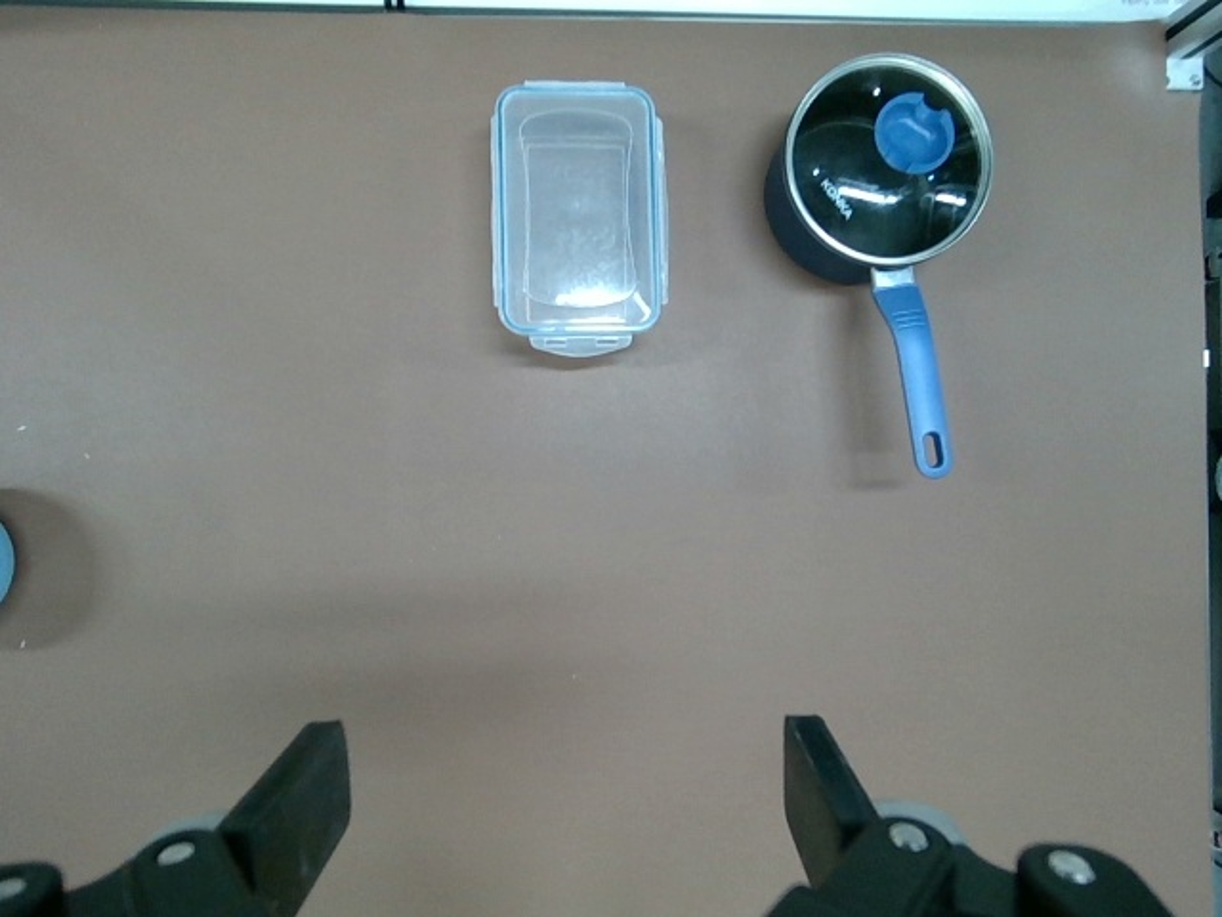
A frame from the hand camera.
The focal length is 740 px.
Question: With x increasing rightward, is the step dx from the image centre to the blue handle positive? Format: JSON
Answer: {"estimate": "yes"}

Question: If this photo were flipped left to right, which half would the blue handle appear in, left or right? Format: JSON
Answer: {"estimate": "left"}

